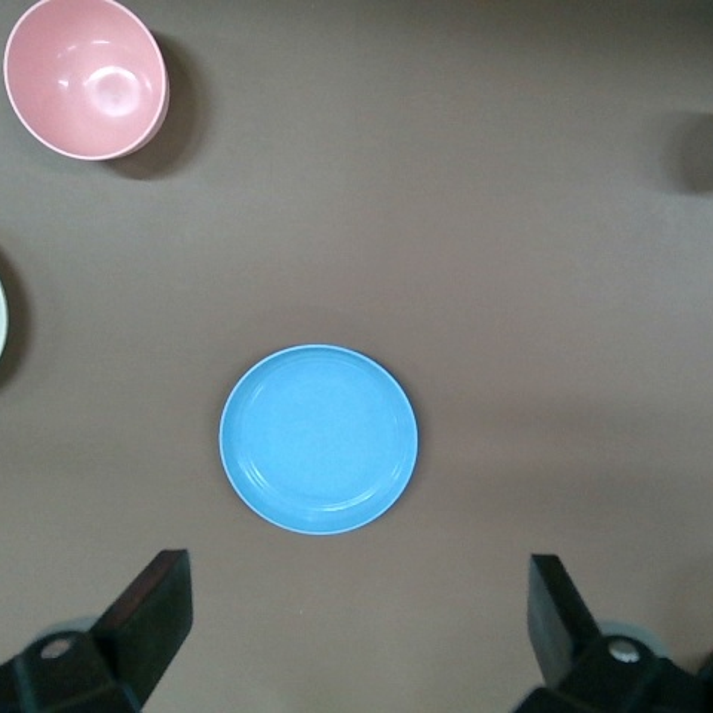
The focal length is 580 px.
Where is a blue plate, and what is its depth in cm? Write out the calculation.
Location: (318, 424)
Edge pixels: (220, 439), (416, 439)
Span in the image = 416 - 220 = 196 px
Actual span ≈ 19.9 cm
Depth = focal length × actual span / span in the image = 580 × 19.9 / 196 = 58.9 cm
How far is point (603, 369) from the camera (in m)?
0.597
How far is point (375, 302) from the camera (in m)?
0.580
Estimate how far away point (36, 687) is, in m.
0.096
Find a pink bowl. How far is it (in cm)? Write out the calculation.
Location: (83, 66)
Edge pixels: (5, 80), (167, 80)
Span in the image = 167 - 5 = 162 px
Actual span ≈ 13.2 cm
Depth = focal length × actual span / span in the image = 580 × 13.2 / 162 = 47.3 cm
